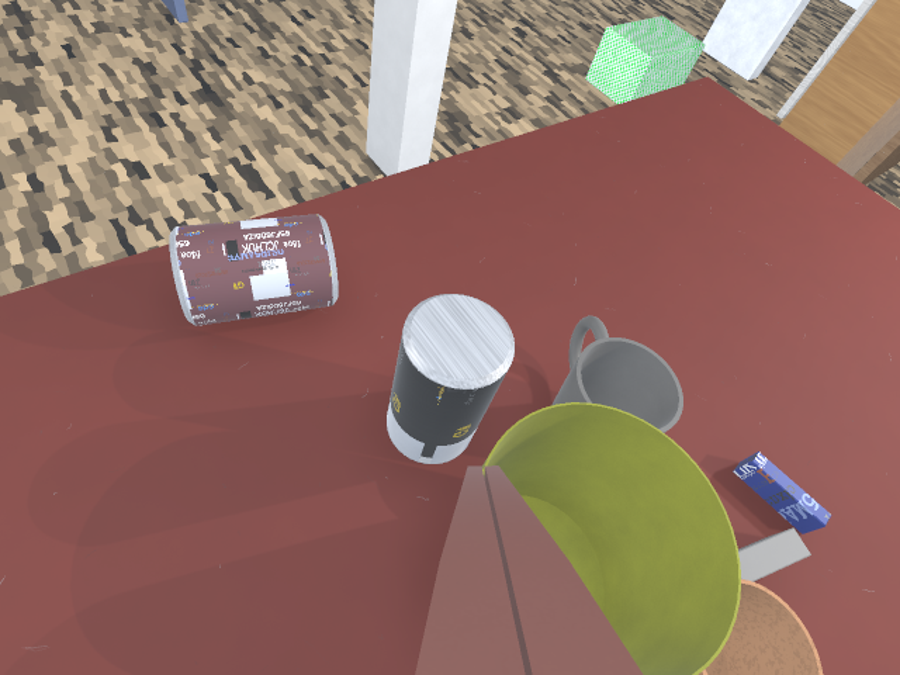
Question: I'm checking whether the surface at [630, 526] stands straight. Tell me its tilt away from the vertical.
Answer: 5 deg

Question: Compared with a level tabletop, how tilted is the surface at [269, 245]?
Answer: 17 deg

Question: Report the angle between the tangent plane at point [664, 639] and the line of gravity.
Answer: 2 deg

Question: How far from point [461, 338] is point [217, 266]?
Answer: 18.7 centimetres

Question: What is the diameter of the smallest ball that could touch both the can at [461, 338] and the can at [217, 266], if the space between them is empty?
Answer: 8.5 centimetres

